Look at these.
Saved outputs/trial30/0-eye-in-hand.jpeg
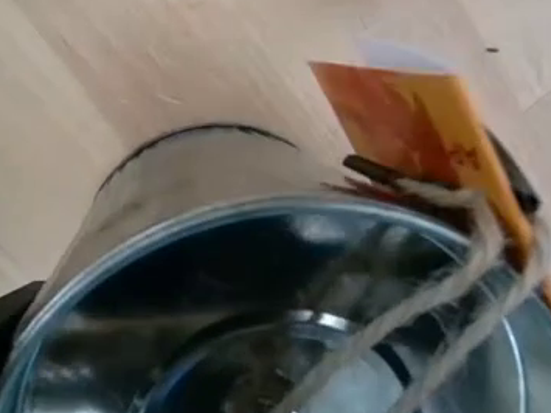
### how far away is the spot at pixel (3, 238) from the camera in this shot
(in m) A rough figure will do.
0.13 m.

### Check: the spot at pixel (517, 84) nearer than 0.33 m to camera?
Yes.

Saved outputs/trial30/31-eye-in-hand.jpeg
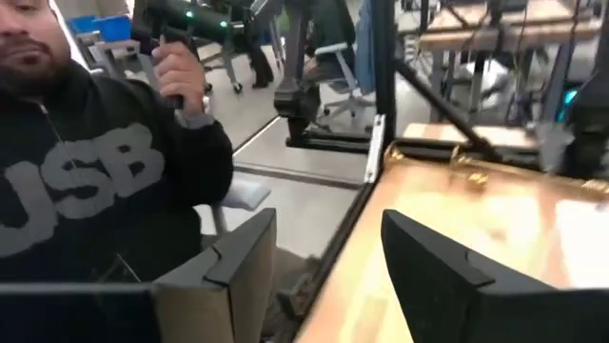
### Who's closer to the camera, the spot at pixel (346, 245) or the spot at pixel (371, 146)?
The spot at pixel (346, 245).

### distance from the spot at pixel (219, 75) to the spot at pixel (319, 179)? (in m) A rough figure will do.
3.44 m.

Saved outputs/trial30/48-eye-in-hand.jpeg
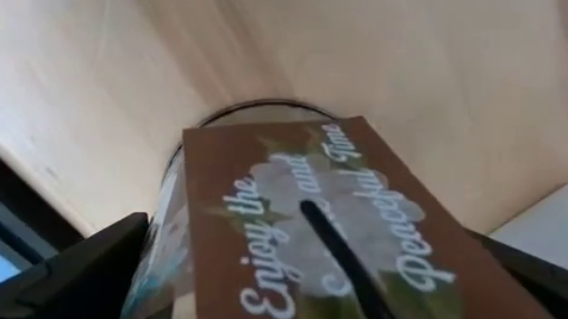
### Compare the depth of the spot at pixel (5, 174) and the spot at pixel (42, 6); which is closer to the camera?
The spot at pixel (42, 6).

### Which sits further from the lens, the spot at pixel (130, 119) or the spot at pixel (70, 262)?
The spot at pixel (130, 119).

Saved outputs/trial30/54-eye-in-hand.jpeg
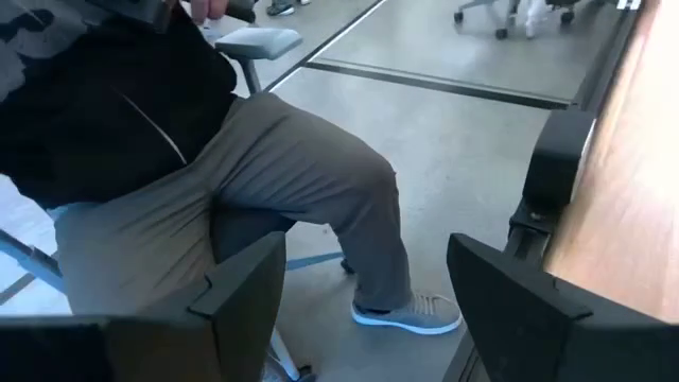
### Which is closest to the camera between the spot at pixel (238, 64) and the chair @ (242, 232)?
The chair @ (242, 232).

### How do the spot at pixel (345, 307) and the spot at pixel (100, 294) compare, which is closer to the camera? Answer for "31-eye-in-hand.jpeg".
The spot at pixel (100, 294).

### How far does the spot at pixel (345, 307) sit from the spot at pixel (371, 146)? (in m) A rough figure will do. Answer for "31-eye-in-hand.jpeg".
0.36 m.

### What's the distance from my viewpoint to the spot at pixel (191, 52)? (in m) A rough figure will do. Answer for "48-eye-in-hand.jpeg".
0.11 m.

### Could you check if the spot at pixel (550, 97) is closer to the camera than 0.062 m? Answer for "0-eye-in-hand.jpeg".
No.

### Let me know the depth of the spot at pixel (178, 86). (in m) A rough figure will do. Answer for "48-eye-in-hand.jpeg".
0.11 m.

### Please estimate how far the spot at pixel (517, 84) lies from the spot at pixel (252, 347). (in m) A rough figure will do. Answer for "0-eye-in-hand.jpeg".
0.12 m.

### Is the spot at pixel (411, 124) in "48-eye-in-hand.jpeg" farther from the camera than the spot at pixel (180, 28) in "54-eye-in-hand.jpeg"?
No.

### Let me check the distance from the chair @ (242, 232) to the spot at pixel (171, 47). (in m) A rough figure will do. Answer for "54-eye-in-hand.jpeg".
0.37 m.

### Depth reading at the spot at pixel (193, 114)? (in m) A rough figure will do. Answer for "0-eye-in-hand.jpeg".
0.13 m.

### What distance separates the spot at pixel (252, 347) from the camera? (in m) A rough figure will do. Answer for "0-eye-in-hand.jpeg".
0.07 m.

